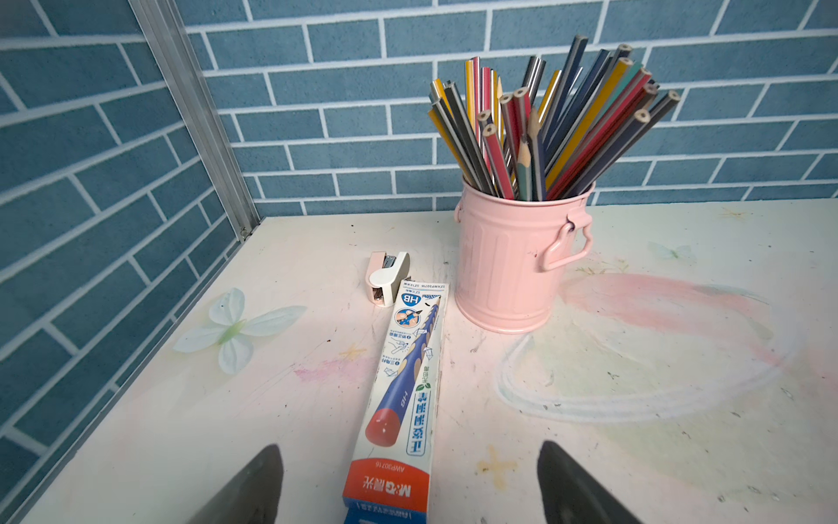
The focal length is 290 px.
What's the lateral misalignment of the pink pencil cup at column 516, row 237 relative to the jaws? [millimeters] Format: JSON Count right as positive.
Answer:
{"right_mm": 72}
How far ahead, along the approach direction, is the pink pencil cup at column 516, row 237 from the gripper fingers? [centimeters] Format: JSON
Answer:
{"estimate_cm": 12.5}
